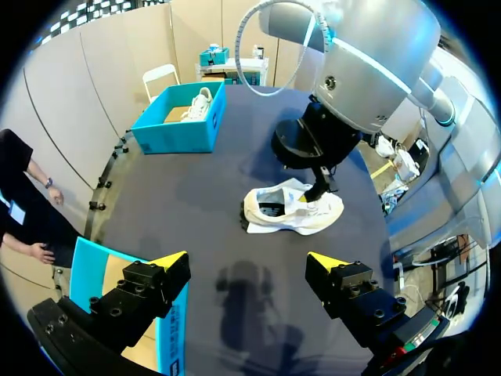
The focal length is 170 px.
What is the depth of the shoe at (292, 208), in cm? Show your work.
Actual span ≈ 12.5 cm
Opposite edges: (292, 229), (294, 178)
Span in pixels = √((294 − 292)² + (229 − 178)²) = 51 px
Distance from the camera = focal length × actual span ÷ span in pixels = 170 × 12.5 ÷ 51 = 41.7 cm
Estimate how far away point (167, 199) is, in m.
0.472
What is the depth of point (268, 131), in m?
0.653
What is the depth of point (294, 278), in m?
0.365
